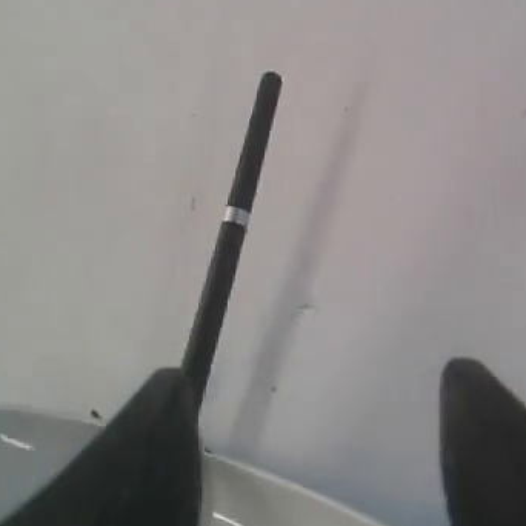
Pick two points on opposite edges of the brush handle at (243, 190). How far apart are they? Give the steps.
True size: about 13.2 cm
Opposite edges: (191, 382), (275, 74)
Apparent size = sqrt((275 - 191)^2 + (382 - 74)^2) = 319 px
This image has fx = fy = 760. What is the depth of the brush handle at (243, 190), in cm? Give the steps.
Distance = focal length * true size / apparent size = 760 * 13.2 / 319 = 31.4 cm
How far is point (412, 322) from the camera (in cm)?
27.6
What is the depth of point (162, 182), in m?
0.33
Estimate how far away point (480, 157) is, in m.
0.29
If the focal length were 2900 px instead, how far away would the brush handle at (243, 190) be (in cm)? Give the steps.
Distance = focal length * true size / apparent size = 2900 * 13.2 / 319 = 120.0 cm
